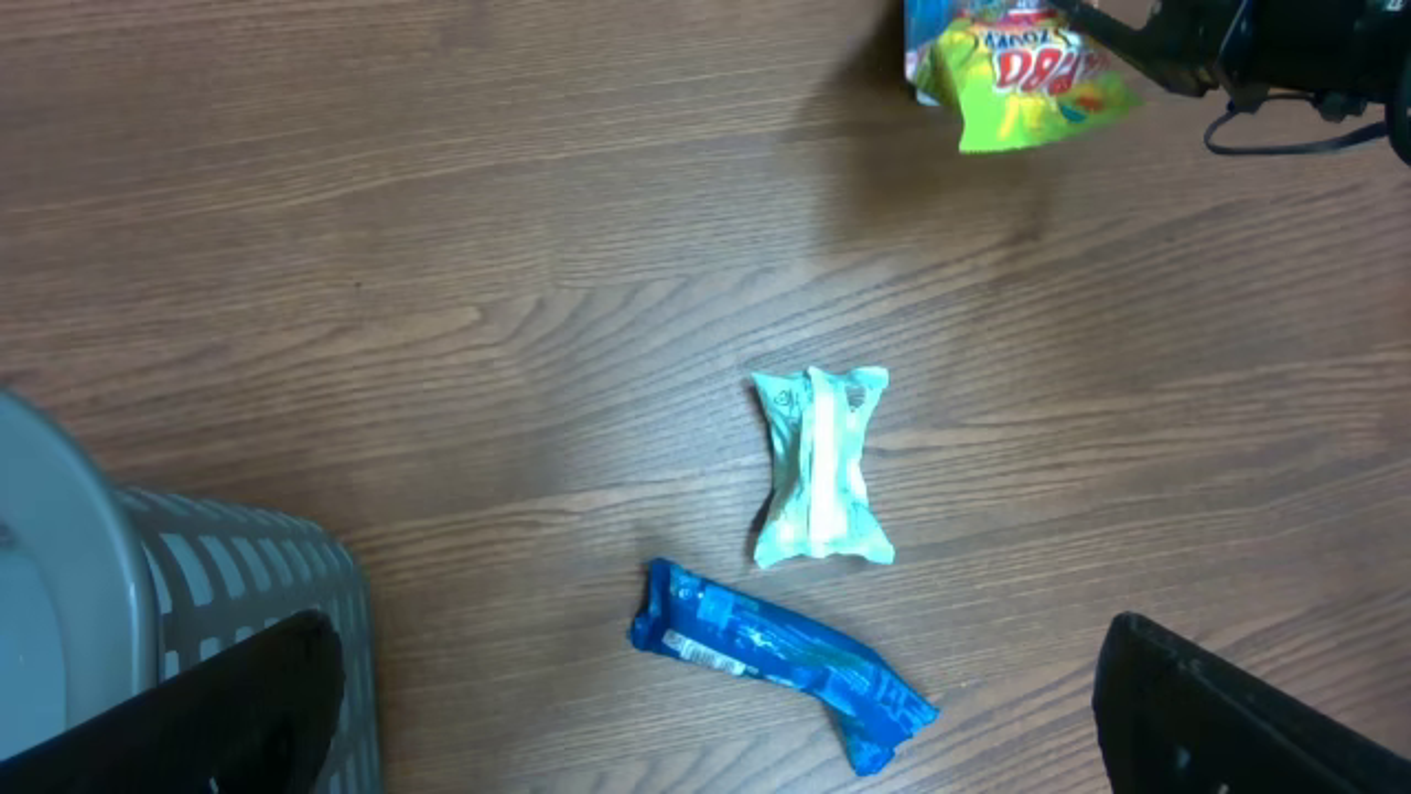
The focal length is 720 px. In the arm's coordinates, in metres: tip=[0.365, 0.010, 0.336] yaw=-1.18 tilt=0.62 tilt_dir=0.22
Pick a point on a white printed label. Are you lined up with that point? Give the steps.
White printed label: pixel (693, 651)
Where the gripper would land, going straight down: (637, 539)
Error right in the image ~ 0.031 m
Error up in the image ~ -0.061 m
Image right, in the arm's axes = (cos(yaw), sin(yaw)) = (cos(-1.18), sin(-1.18)) = (0.381, -0.925)
Image up, in the arm's axes = (-sin(yaw), cos(yaw)) = (0.925, 0.381)
Move = error right * image right + error up * image up = 0.031 * (0.381, -0.925) + (-0.061) * (0.925, 0.381) = (-0.045, -0.052) m
New position = tip + move = (0.365, 0.010) + (-0.045, -0.052) = (0.320, -0.042) m
Length of the move = sqrt((-0.045)**2 + (-0.052)**2) = 0.069 m
Lined up (within 0.02 m)? 0.069 >= 0.02, so no
